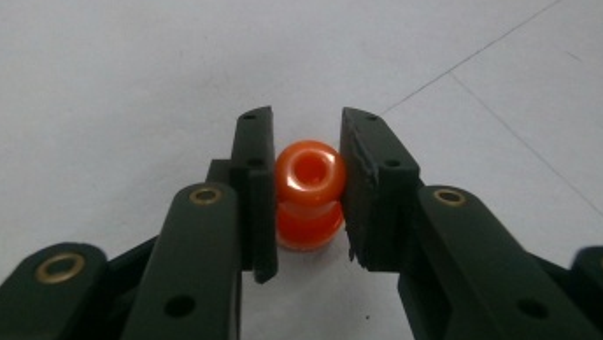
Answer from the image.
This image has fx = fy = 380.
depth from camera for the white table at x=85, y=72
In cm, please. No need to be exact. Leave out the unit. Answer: 14
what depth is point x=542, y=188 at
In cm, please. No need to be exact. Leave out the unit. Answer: 13
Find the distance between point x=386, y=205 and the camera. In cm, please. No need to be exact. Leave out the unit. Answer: 8
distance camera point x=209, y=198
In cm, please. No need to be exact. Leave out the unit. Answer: 8
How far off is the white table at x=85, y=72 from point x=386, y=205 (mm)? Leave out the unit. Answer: 125
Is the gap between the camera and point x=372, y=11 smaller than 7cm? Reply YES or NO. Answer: NO
